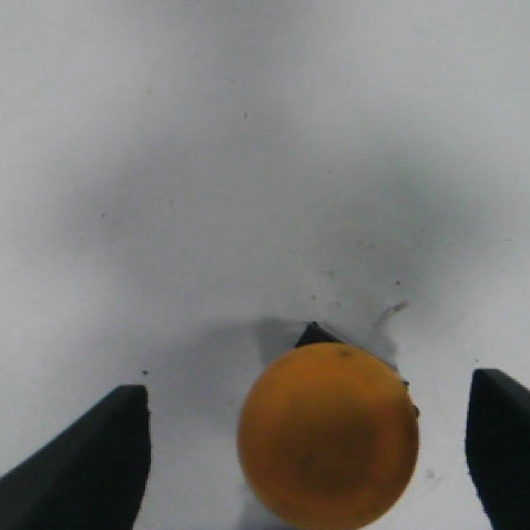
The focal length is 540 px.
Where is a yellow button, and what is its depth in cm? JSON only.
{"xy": [328, 429], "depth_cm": 11.2}
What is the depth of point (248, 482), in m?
0.118
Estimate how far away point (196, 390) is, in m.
0.195
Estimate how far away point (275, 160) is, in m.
0.198
